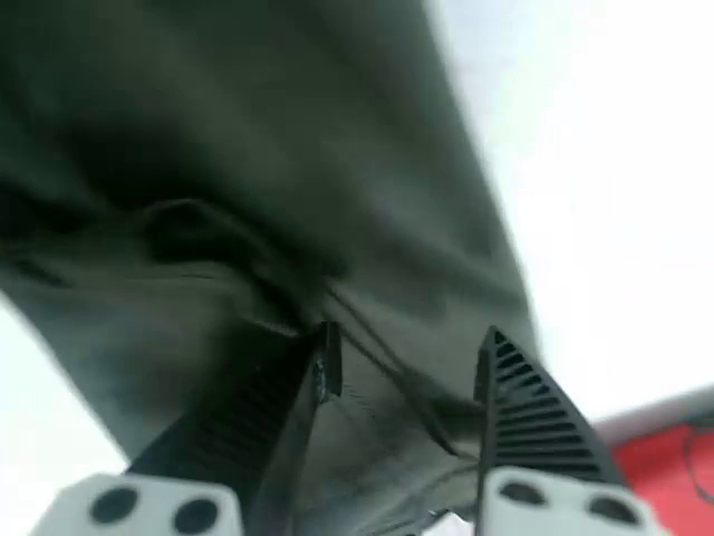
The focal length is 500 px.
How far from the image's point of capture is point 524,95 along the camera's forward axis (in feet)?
0.443

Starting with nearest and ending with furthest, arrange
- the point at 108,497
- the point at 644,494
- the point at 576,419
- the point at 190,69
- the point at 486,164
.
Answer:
the point at 108,497, the point at 576,419, the point at 190,69, the point at 486,164, the point at 644,494

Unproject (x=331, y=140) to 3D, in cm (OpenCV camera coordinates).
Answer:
(-0.9, -3.3, 12.8)

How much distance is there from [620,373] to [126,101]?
0.169 m

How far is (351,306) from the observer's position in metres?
0.145

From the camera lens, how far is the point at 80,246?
0.128 m

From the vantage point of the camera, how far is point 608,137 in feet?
0.463

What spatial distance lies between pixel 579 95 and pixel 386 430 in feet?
0.370

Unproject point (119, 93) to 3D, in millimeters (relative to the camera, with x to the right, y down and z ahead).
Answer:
(-58, -41, 119)

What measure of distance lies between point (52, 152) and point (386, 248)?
0.086m

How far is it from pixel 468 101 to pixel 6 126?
11.3cm

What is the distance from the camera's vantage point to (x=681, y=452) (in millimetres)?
170

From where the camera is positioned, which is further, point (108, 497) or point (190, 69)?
point (190, 69)

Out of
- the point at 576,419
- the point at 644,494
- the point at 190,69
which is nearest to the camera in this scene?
the point at 576,419

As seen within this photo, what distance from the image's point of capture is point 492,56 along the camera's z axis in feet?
0.429

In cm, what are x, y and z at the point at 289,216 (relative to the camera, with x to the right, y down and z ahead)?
(-2.1, -1.4, 13.4)

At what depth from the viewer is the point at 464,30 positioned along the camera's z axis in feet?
0.420

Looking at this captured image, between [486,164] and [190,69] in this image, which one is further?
[486,164]

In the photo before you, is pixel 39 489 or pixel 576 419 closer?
pixel 576 419

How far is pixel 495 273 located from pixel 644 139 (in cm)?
5.5

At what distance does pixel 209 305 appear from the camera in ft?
0.454

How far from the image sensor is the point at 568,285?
157mm

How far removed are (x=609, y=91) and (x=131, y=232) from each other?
13.2 centimetres
